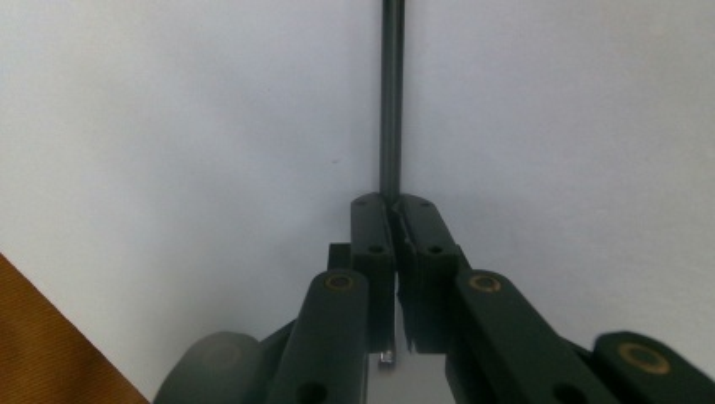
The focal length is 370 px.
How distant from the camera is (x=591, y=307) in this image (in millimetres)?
110

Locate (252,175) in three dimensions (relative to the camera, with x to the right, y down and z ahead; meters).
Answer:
(-0.032, -0.008, 0.110)

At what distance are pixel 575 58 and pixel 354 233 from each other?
7.8cm

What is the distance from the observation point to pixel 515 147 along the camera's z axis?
0.103m

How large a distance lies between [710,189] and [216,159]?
14.1 centimetres

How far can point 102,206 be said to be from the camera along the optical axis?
115 millimetres

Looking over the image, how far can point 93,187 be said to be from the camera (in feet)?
0.376

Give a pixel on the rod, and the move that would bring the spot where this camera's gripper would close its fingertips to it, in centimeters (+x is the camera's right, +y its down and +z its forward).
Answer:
(390, 93), offset (0.0, -3.6, -1.2)

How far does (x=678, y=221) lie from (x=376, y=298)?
94 mm

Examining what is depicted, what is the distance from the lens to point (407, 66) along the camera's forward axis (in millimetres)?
102

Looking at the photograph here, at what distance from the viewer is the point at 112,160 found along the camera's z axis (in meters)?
0.113

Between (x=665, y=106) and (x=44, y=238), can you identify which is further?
(x=44, y=238)

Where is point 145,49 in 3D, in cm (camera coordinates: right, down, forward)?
(-6.1, -4.4, 10.6)

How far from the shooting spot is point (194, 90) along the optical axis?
0.351 feet

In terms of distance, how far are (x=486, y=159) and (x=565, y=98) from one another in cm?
2.6

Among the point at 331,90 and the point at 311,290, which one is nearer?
the point at 311,290

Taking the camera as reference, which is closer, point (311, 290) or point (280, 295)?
point (311, 290)

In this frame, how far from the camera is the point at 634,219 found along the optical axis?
10.5cm
